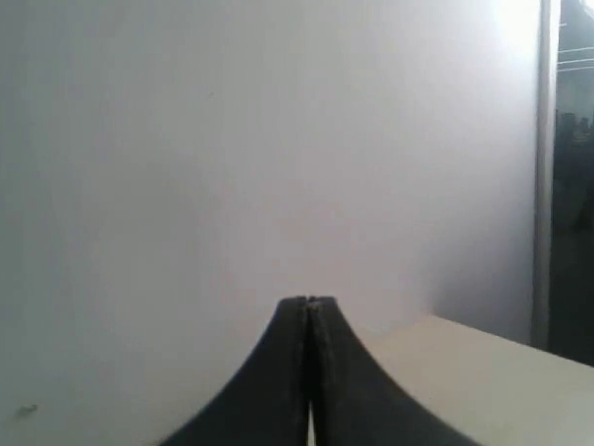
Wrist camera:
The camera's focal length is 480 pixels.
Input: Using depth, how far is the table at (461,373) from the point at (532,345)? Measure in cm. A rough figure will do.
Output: 66cm
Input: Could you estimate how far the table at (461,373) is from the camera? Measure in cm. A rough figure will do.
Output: 89cm
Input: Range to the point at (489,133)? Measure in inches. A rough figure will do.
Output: 45in
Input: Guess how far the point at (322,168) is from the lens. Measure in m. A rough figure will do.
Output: 0.86m
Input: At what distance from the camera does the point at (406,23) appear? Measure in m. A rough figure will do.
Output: 0.93m
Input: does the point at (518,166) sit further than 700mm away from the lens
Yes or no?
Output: yes
